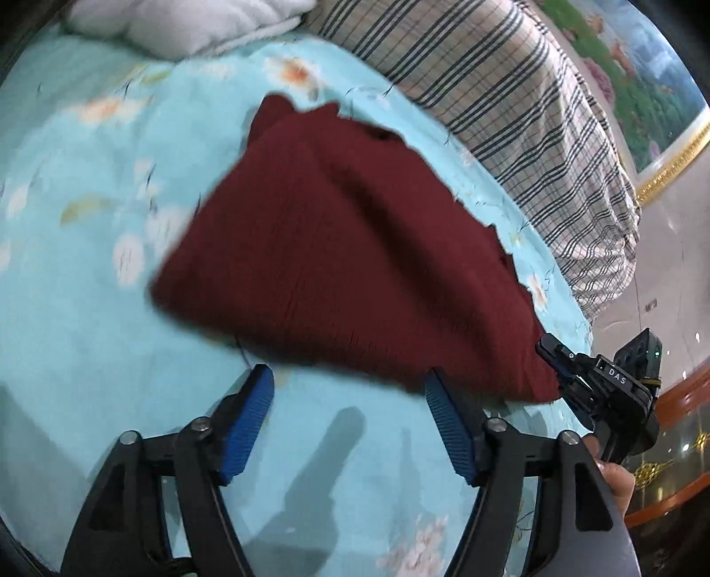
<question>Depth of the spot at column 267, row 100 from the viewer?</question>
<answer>Roughly 7.2 in from the viewpoint.</answer>
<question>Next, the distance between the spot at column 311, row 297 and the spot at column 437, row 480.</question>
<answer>Around 5.3 in.</answer>
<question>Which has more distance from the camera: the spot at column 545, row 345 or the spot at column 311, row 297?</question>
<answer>The spot at column 545, row 345 is more distant.</answer>
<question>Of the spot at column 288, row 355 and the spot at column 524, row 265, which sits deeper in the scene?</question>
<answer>That would be the spot at column 524, row 265.</answer>
